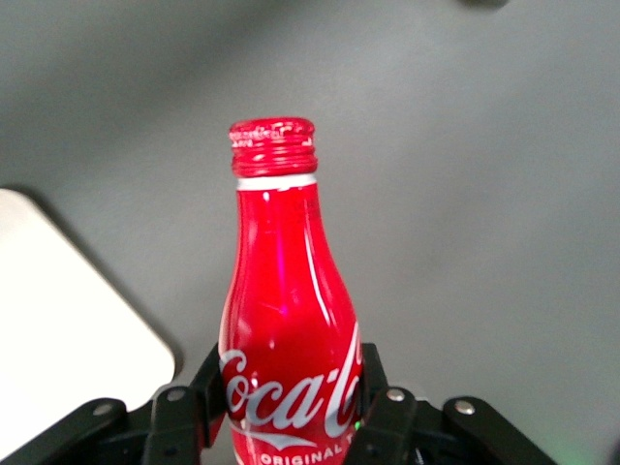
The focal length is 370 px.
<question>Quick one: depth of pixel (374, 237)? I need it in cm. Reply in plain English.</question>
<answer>The range from the camera to pixel (374, 237) is 42.0 cm.</answer>
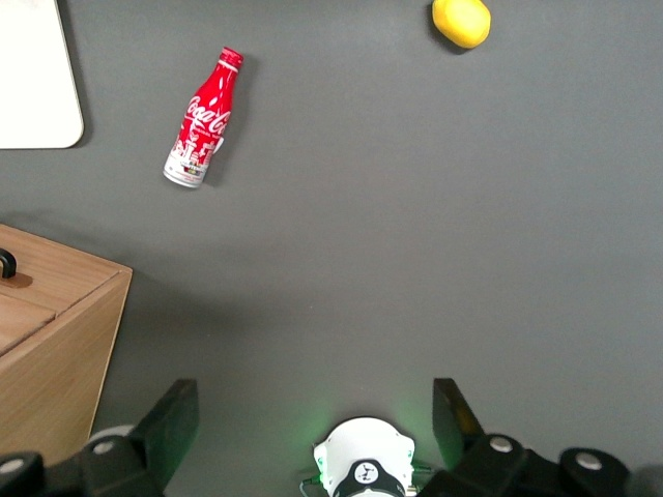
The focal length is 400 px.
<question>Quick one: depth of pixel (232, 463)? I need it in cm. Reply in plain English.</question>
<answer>The range from the camera to pixel (232, 463) is 75.0 cm.</answer>
